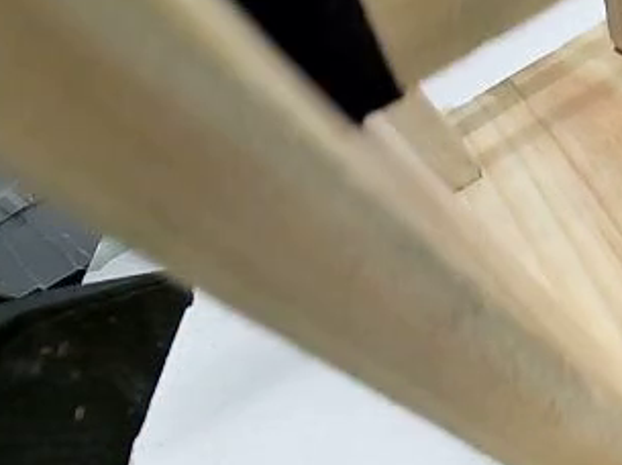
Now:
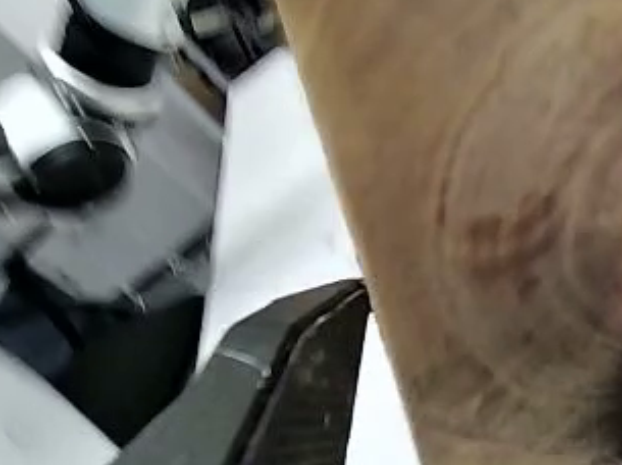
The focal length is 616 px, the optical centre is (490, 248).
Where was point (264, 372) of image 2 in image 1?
on the gripper
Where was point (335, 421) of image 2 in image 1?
on the gripper
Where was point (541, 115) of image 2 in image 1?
moved
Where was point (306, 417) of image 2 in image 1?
on the gripper
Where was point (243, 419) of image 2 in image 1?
on the gripper
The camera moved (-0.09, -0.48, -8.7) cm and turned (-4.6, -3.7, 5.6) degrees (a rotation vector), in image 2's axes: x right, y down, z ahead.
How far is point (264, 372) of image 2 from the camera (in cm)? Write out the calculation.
In image 1: it moves with the camera, so can't triangulate
Depth by eye: about 7.0 cm
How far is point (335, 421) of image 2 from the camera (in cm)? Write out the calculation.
In image 1: it moves with the camera, so can't triangulate
Depth by eye: about 8.7 cm
